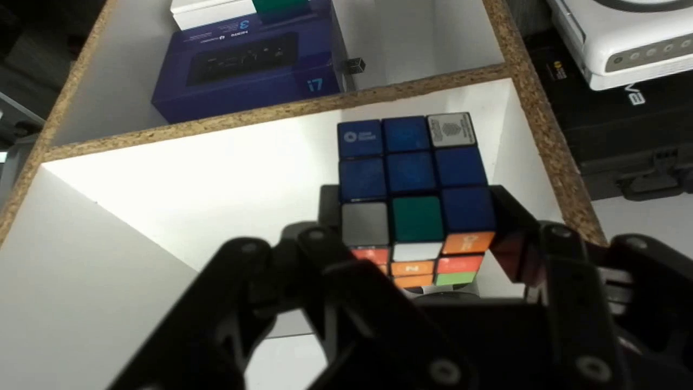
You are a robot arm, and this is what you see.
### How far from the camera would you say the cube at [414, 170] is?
Roughly 161 mm

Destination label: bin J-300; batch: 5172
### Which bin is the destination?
Bin J-300

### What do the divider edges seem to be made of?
They seem to be made of particle board or chipboard.

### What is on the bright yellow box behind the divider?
The box is dark blue, not yellow.

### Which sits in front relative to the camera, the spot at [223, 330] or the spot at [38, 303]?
The spot at [223, 330]

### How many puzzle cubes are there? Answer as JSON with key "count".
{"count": 1}

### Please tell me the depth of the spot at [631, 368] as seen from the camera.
Roughly 77 mm

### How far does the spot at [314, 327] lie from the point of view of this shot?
Roughly 118 mm

